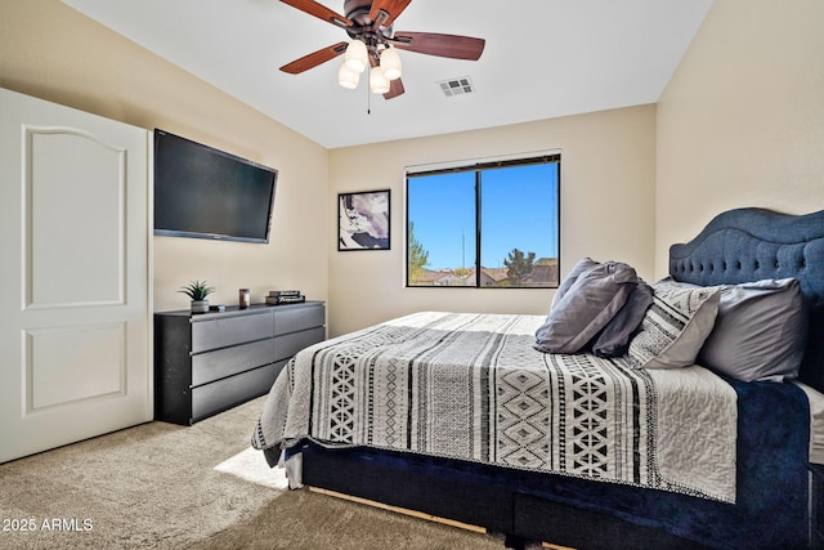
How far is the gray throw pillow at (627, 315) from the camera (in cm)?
163.6
